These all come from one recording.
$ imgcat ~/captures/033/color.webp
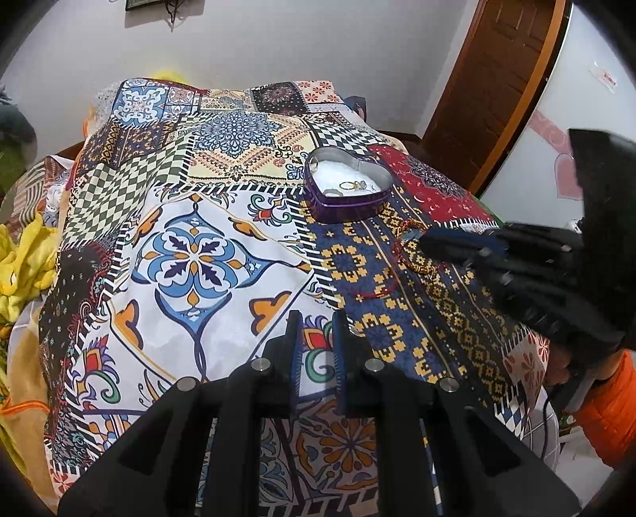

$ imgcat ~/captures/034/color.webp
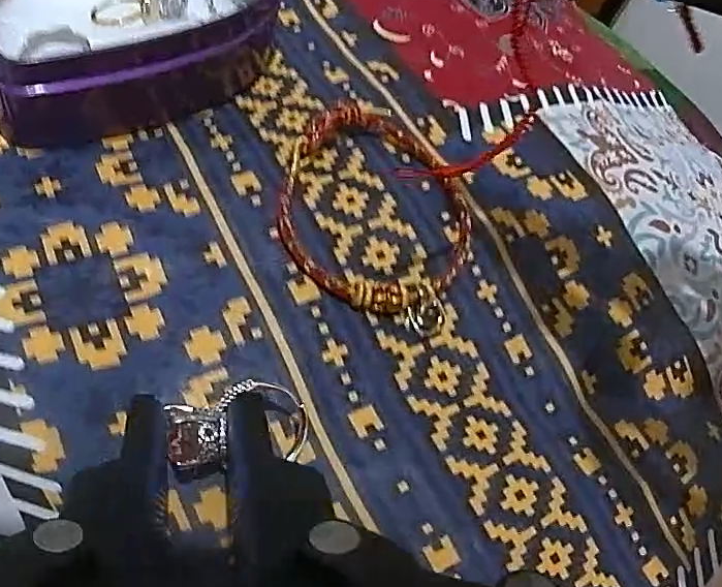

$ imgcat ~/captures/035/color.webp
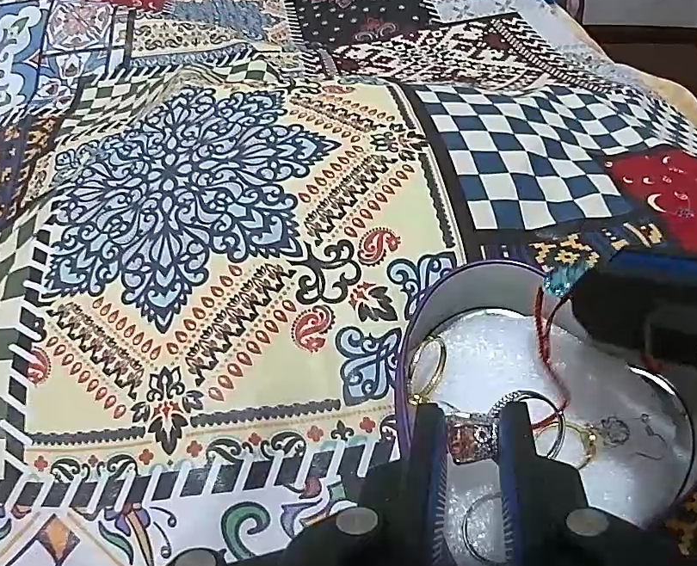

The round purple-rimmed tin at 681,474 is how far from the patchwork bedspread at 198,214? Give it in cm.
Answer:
19.4
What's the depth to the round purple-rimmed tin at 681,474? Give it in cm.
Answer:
11.9
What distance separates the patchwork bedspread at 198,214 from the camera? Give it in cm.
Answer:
20.8
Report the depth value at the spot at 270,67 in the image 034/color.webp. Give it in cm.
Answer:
20.4
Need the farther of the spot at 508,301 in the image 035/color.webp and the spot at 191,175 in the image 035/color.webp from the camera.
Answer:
spot at 191,175 in the image 035/color.webp
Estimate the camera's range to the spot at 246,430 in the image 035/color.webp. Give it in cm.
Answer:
16.3
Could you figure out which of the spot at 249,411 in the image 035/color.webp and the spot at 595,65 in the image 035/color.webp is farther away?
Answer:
spot at 595,65 in the image 035/color.webp
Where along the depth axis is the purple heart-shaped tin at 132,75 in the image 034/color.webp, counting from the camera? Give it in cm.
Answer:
15.5
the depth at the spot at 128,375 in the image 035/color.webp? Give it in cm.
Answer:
17.2
